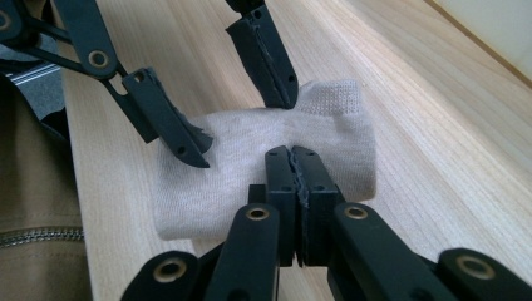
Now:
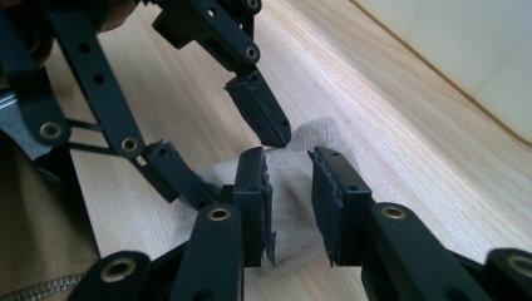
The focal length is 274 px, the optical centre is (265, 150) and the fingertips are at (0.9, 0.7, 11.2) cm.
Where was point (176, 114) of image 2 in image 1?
[177, 67]
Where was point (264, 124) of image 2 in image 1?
[266, 77]
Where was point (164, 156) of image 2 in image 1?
[142, 81]
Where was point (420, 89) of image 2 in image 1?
[452, 57]
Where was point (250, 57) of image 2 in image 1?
out of view
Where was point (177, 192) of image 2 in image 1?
[155, 131]
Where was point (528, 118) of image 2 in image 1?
out of view
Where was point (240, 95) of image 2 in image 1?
[242, 39]
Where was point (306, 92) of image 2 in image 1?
[321, 53]
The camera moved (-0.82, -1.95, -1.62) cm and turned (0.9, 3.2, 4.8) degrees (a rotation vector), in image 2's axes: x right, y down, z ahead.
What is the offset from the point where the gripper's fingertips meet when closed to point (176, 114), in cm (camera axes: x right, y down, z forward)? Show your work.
Match in image 1: (177, 67)
Lens distortion: small
Corrected for the turn = (177, 67) rotated by (-0.9, -3.2, -4.8) degrees = (154, 78)
Parallax in y = 78 - 114 = -36 px
Pixels from centre = 78 - 150 = -72 px
Depth = (focal length · move down - pixels from centre · move ahead) / parallax = (274 · (-1.95) - (-72) · (-1.62)) / (-36) = (-534.3 - 116.64) / (-36) = -650.94 / (-36) = 18.1 cm
Right of the camera = (x - centre x) · depth / focal length = (176 - 265) · 18.1 / 274 = -5.9 cm
Down from the camera = (y - centre y) · depth / focal length = (114 - 150) · 18.1 / 274 = -2.4 cm
From the fingertips = (right, down, depth) - fingertips = (-5.9, -2.4, 18.1) - (0.9, 0.7, 11.2) = (-6.8, -3.1, 6.9) cm
Between the fingers? no
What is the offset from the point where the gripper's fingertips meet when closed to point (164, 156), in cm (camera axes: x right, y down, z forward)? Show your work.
Match in image 1: (142, 81)
Lens distortion: small
Corrected for the turn = (142, 81) rotated by (-0.9, -3.2, -4.8) degrees = (118, 95)
Parallax in y = 95 - 156 = -61 px
Pixels from centre = 95 - 150 = -55 px
Depth = (focal length · move down - pixels from centre · move ahead) / parallax = (274 · (-1.95) - (-55) · (-1.62)) / (-61) = (-534.3 - 89.1) / (-61) = -623.4 / (-61) = 10.2 cm
Right of the camera = (x - centre x) · depth / focal length = (164 - 265) · 10.2 / 274 = -3.8 cm
Down from the camera = (y - centre y) · depth / focal length = (156 - 150) · 10.2 / 274 = 0.2 cm
From the fingertips = (right, down, depth) - fingertips = (-3.8, 0.2, 10.2) - (0.9, 0.7, 11.2) = (-4.7, -0.5, -1.0) cm
Between the fingers? maybe
